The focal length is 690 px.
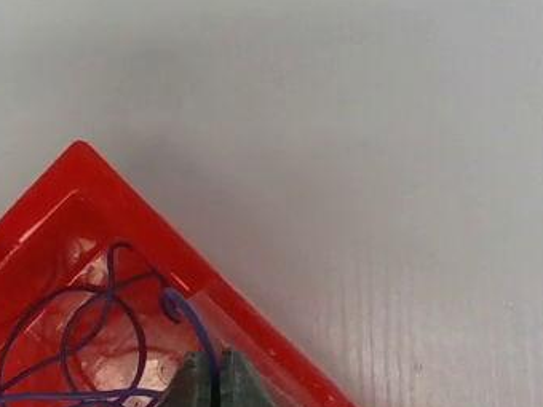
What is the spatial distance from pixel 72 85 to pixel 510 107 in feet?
0.510

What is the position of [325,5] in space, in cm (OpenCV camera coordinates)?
(1.8, -6.9, 25.4)

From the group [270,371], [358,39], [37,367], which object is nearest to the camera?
[270,371]

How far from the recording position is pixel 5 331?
216 millimetres

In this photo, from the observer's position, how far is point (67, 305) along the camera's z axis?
0.237 m

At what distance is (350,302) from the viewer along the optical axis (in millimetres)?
245

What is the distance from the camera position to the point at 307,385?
164mm

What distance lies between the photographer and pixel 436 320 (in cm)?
24.6

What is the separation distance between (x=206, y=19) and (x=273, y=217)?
75 millimetres

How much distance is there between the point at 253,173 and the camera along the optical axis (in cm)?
24.9

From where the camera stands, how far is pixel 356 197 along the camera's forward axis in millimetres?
249

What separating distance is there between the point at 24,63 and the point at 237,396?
183 mm

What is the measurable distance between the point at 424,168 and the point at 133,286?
111 millimetres

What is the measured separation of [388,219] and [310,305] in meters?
0.041

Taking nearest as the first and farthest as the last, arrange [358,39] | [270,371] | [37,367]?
[270,371]
[37,367]
[358,39]

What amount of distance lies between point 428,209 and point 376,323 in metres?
0.044

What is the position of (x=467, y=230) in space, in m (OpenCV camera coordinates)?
(0.068, 0.010, 0.249)

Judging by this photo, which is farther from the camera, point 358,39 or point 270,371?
point 358,39

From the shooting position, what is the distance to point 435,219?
0.249 meters

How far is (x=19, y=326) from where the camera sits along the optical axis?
0.744ft

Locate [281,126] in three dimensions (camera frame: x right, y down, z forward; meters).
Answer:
(0.003, -0.027, 0.250)

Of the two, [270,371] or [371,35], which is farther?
[371,35]

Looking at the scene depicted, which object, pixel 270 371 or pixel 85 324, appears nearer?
pixel 270 371
